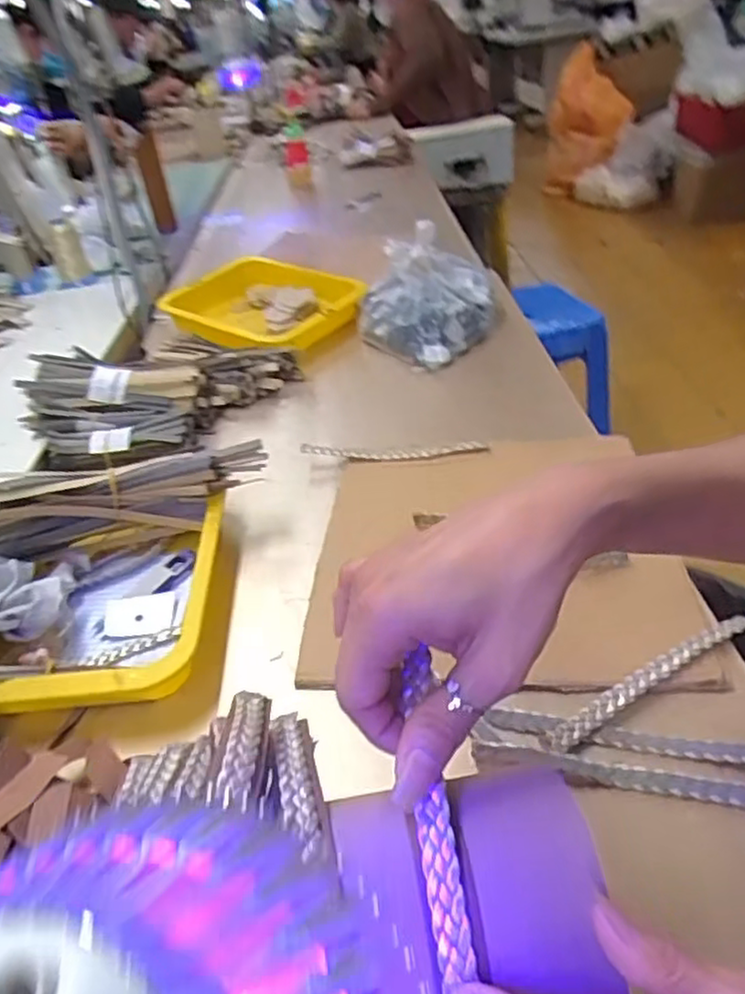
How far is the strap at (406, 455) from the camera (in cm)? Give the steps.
Endpoints: (301, 452), (489, 450)
Actual span ~ 17.7 cm
Apparent span = sqrt((489 - 301)**2 + (452 - 450)**2) = 188 px
Focal length ~ 710 px
Depth = focal length * actual span / apparent span = 710 * 17.7 / 188 = 66.8 cm
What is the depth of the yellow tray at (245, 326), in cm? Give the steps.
Endpoints: (177, 288), (346, 326)
Actual span ~ 23.5 cm
Apparent span = sqrt((346 - 177)**2 + (326 - 288)**2) = 173 px
Depth = focal length * actual span / apparent span = 710 * 23.5 / 173 = 96.4 cm
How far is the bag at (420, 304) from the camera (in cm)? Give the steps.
Endpoints: (432, 221), (372, 345)
Actual span ~ 17.1 cm
Apparent span = sqrt((432 - 372)**2 + (345 - 221)**2) = 138 px
Depth = focal length * actual span / apparent span = 710 * 17.1 / 138 = 88.0 cm
